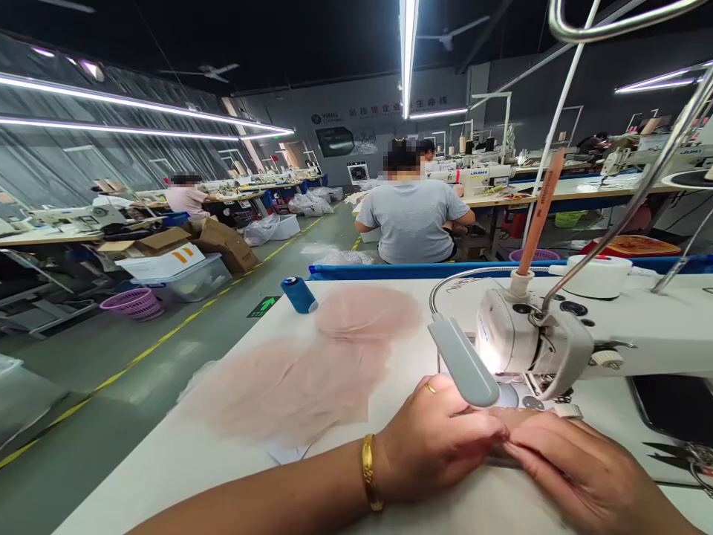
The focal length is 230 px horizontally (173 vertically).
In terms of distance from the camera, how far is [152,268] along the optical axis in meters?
1.918

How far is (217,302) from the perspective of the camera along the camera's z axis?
2.104 meters

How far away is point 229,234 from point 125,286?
1018 millimetres

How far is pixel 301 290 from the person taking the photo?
50.4 centimetres

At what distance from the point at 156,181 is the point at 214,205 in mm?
2701

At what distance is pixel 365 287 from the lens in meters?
0.487

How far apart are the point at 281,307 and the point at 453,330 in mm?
472

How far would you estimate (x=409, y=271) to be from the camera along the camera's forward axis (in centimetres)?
68.1

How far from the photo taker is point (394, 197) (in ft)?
3.103

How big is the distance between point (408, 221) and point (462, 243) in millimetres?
1091

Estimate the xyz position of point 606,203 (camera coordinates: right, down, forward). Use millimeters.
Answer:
(1782, -608, 1382)

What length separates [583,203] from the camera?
4.644 ft

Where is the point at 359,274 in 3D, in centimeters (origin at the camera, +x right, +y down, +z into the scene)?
(1.2, 2.9, 72.0)

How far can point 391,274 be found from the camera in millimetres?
695

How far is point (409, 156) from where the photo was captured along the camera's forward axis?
1.013 meters

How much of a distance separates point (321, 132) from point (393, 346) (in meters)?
7.185

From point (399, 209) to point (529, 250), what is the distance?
34.03 inches

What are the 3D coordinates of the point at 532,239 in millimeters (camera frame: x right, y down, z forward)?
(121, -26, 142)
